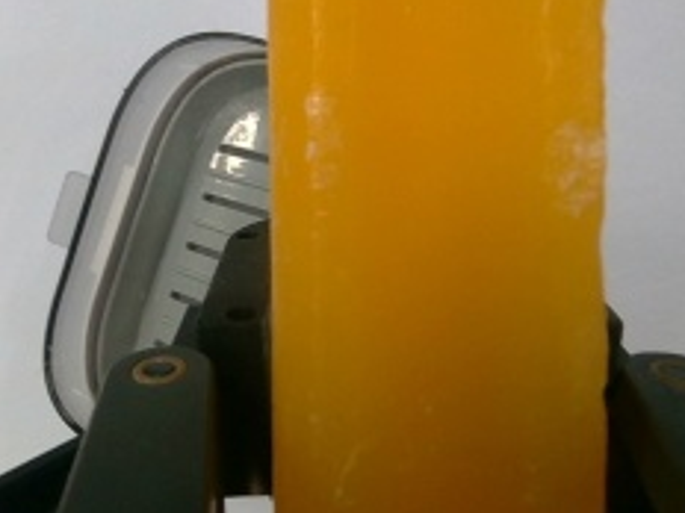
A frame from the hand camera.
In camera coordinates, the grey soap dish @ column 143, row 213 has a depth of 20 centimetres.
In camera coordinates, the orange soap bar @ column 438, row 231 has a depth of 7 centimetres.
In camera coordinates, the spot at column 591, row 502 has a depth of 7 centimetres.
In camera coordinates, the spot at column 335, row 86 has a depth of 7 centimetres.
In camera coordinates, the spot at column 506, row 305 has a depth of 7 centimetres.
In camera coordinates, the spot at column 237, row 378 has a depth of 8 centimetres.
